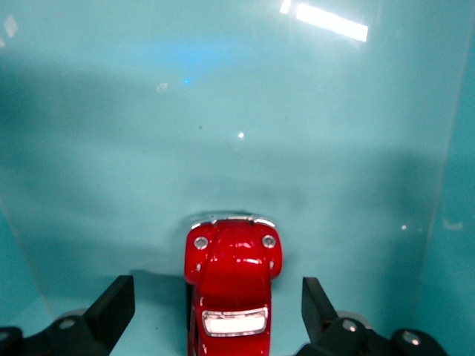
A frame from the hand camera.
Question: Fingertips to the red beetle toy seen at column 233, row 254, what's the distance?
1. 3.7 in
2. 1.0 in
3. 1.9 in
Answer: 3. 1.9 in

